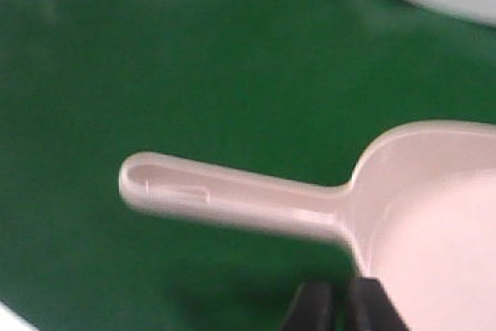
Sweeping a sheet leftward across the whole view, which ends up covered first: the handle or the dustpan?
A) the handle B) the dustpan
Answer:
B
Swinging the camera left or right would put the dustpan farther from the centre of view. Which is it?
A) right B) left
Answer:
B
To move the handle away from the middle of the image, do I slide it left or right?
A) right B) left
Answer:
B
